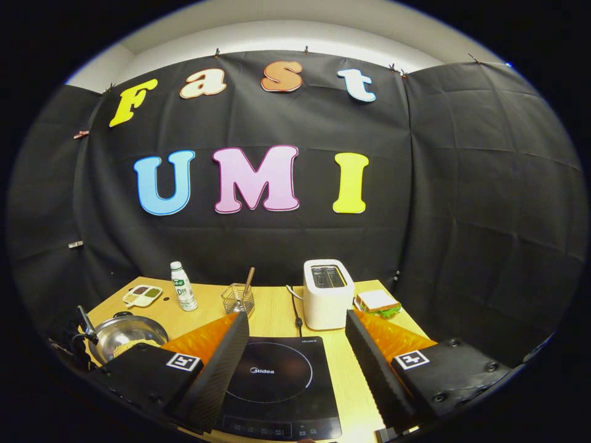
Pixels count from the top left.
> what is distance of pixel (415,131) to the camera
88.2 centimetres
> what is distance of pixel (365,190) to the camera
92.0 centimetres
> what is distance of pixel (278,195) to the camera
86.7 centimetres
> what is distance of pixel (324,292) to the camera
46.6 centimetres
